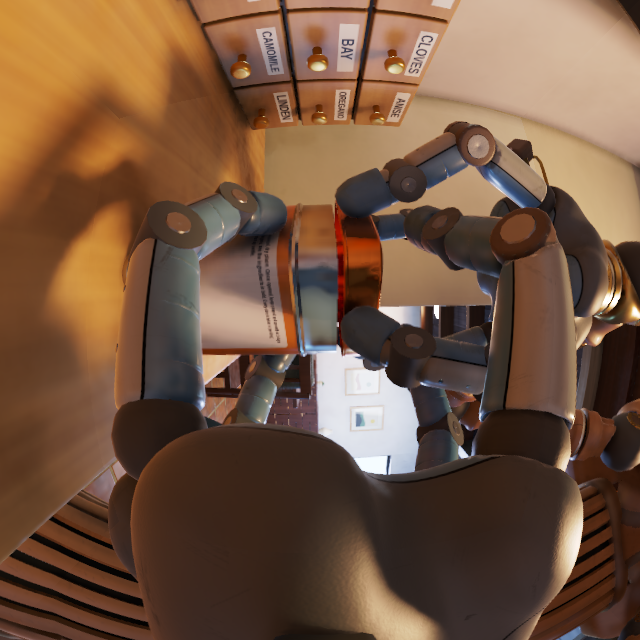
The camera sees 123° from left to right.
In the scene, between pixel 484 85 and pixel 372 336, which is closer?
pixel 372 336

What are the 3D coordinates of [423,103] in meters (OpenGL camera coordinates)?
(0.249, 0.521, -0.554)

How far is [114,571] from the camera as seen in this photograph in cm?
31.3

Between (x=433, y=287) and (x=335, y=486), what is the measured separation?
0.626 m

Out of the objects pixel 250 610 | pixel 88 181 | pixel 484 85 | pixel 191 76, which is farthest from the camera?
pixel 484 85

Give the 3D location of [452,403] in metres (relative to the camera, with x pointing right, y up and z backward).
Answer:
(0.229, -0.145, -0.467)

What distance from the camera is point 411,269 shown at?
0.598 metres

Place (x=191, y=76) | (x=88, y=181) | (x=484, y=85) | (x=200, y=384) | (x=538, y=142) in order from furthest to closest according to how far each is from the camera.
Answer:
(x=538, y=142), (x=484, y=85), (x=191, y=76), (x=88, y=181), (x=200, y=384)

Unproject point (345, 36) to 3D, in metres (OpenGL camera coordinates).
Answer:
(0.025, 0.275, -0.195)

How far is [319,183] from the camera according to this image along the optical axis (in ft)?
1.909

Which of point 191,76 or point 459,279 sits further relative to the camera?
point 459,279

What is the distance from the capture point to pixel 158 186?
163 mm

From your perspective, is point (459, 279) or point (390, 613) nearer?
point (390, 613)

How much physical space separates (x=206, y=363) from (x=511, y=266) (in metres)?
0.245

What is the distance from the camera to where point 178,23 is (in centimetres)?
13.0

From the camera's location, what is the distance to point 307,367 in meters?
1.478

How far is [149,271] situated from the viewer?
0.221 ft

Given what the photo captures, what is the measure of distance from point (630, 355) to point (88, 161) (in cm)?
160.4

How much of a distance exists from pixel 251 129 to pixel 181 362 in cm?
46.7

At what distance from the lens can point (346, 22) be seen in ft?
0.573

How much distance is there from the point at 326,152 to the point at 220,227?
579 millimetres

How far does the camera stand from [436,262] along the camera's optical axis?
59.6cm

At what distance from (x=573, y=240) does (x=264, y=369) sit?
206mm
